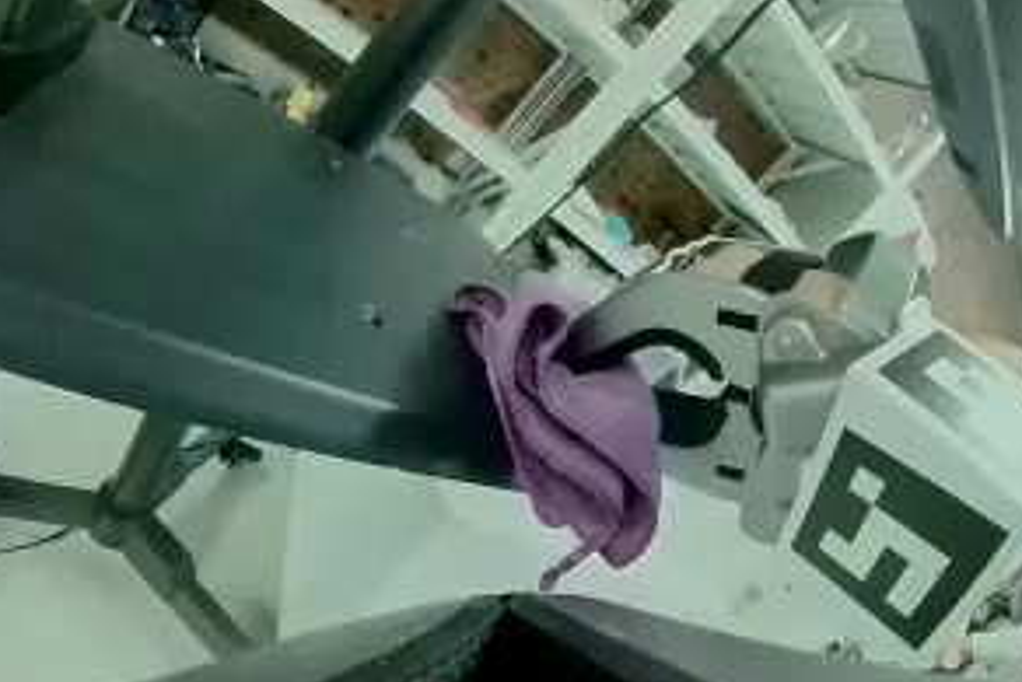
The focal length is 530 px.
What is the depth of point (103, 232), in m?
0.14
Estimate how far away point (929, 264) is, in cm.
180.8
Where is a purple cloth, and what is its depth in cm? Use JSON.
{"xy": [579, 435], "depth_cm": 20.5}
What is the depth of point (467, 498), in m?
0.51
